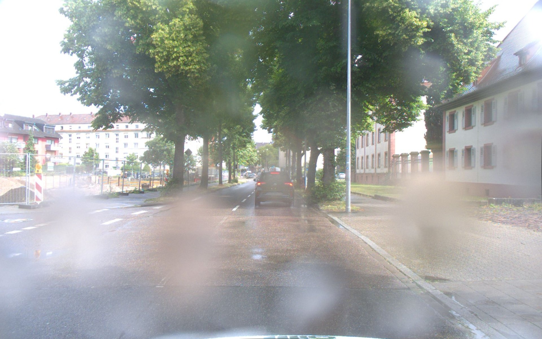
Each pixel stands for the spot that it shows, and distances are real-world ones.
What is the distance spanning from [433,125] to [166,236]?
1449 inches

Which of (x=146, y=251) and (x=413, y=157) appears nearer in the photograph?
(x=146, y=251)

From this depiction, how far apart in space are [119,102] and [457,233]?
2280 centimetres

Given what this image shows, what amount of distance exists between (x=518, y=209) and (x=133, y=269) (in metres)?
13.2

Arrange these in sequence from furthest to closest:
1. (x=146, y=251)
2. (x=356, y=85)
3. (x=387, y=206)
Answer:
(x=356, y=85) > (x=387, y=206) > (x=146, y=251)

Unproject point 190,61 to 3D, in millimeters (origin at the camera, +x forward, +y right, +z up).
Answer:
(19749, -3670, 4351)

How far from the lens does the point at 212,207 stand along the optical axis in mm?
19589

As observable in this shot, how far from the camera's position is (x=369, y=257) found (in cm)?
792

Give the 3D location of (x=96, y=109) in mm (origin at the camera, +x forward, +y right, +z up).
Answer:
(28870, -11302, 3474)

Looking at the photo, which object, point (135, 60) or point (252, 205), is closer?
point (252, 205)

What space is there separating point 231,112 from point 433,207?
67.4ft

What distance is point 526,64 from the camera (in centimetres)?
2817

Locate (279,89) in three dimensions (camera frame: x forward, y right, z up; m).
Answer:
(36.09, 0.32, 5.85)

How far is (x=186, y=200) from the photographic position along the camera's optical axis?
2566 cm

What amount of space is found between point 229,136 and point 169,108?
34856mm

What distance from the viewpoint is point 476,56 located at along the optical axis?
1836 cm

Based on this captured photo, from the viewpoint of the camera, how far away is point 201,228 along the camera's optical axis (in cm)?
1199

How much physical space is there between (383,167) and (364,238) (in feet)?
172

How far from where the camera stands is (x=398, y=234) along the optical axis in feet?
34.9

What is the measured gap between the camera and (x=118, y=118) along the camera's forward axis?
2784 cm

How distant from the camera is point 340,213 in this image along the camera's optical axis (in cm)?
1651

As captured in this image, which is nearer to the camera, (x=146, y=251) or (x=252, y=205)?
(x=146, y=251)

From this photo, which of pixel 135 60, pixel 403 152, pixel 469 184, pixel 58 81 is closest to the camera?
pixel 135 60
